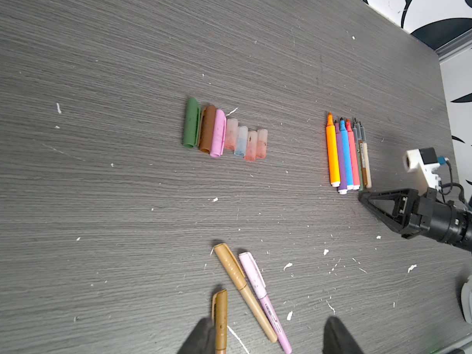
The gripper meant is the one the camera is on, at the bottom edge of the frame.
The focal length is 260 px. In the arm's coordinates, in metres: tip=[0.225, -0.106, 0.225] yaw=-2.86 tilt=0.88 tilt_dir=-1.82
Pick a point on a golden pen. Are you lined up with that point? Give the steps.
Golden pen: pixel (223, 251)
Going straight down, the gripper lands at: (156, 286)
Offset right in the picture: about 0.069 m
Offset up in the picture: about 0.034 m
Picture right, in the arm's axes = (cos(yaw), sin(yaw)) = (cos(-2.86), sin(-2.86)) = (-0.961, -0.278)
Picture up, in the arm's axes = (-sin(yaw), cos(yaw)) = (0.278, -0.961)
Move = offset right * picture right + offset up * picture up = 0.069 * (-0.961, -0.278) + 0.034 * (0.278, -0.961) = (-0.057, -0.052) m
Goal = tip + move = (0.225, -0.106) + (-0.057, -0.052) = (0.168, -0.158) m
Distance to move = sqrt((-0.057)^2 + (-0.052)^2) = 0.077 m
Lined up (within 0.02 m)? 0.077 >= 0.02, so no
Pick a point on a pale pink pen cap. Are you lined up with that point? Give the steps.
Pale pink pen cap: pixel (220, 120)
Going straight down, the gripper lands at: (156, 286)
Offset right in the picture: about 0.056 m
Offset up in the picture: about 0.186 m
Picture right, in the arm's axes = (cos(yaw), sin(yaw)) = (cos(-2.86), sin(-2.86)) = (-0.961, -0.278)
Picture up, in the arm's axes = (-sin(yaw), cos(yaw)) = (0.278, -0.961)
Move = offset right * picture right + offset up * picture up = 0.056 * (-0.961, -0.278) + 0.186 * (0.278, -0.961) = (-0.002, -0.194) m
Goal = tip + move = (0.225, -0.106) + (-0.002, -0.194) = (0.223, -0.300) m
Distance to move = sqrt((-0.002)^2 + (-0.194)^2) = 0.194 m
Lined up (within 0.02 m)? 0.194 >= 0.02, so no
